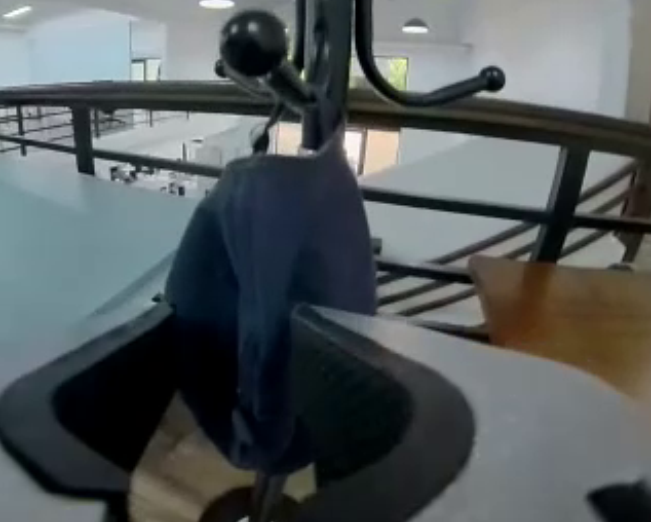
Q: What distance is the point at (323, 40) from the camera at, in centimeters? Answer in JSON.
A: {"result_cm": 18.6}
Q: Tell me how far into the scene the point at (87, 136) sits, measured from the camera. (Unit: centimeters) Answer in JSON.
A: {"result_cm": 79.9}
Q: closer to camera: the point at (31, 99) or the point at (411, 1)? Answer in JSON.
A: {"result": "point at (31, 99)"}
